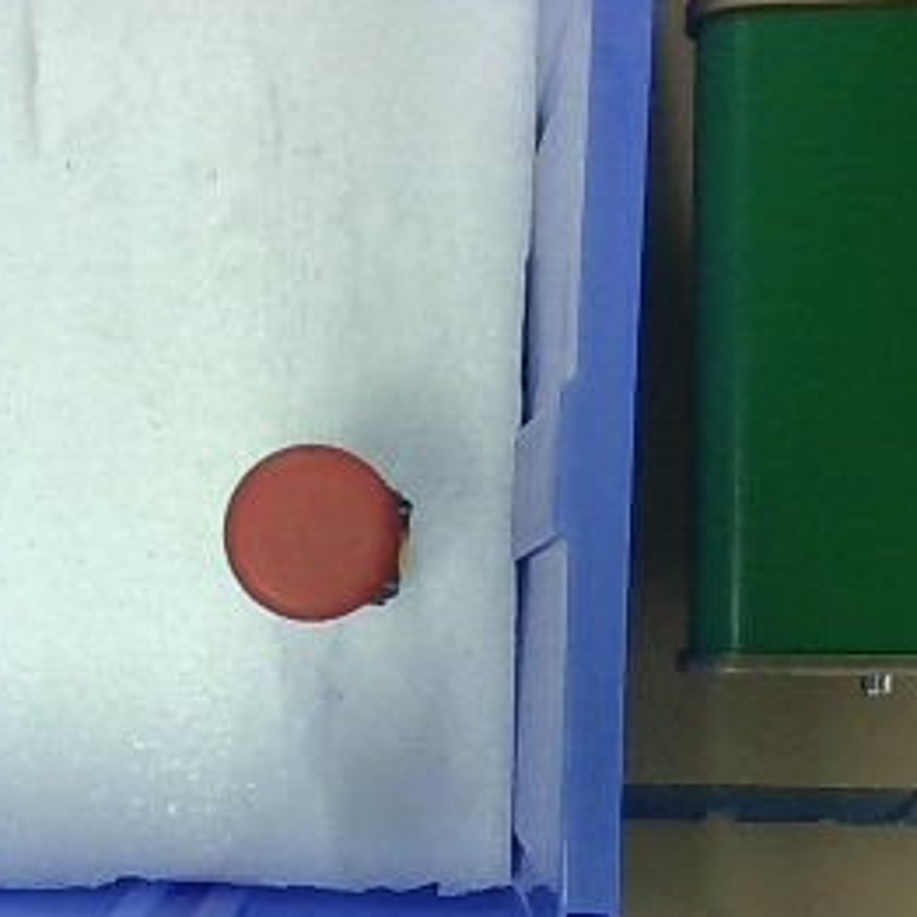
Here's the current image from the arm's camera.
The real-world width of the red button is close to 3.8 cm.
